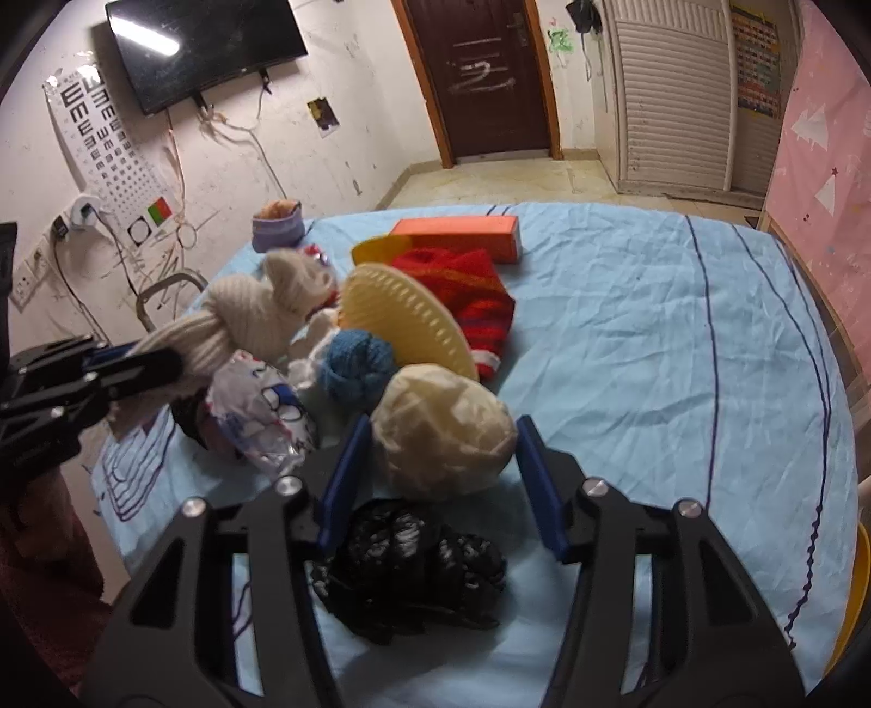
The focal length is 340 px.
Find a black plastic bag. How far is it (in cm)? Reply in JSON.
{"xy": [400, 571], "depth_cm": 8.0}
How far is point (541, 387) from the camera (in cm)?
15.1
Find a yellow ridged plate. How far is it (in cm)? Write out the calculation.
Position in the image: (385, 303)
Edge pixels: (394, 355), (434, 295)
Size in the image = √((434 - 394)² + (355 - 295)²) = 72 px
Real size ≈ 2.8 cm
Distance from the camera = focal length × real size / size in the image = 340 × 2.8 / 72 = 13.2 cm
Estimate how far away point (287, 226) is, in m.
0.307
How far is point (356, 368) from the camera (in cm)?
12.9
